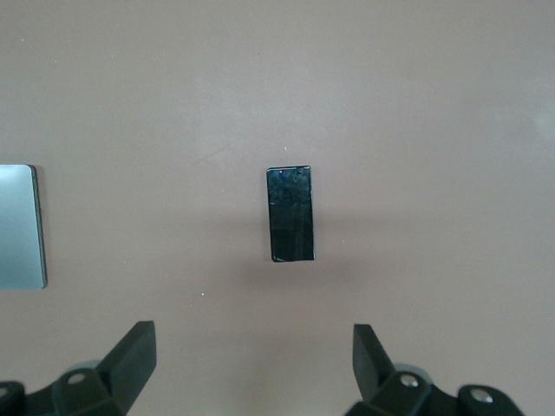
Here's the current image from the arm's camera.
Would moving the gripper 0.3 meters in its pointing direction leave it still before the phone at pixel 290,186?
Yes
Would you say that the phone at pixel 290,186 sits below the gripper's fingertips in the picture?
No
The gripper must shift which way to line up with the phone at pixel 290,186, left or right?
Right
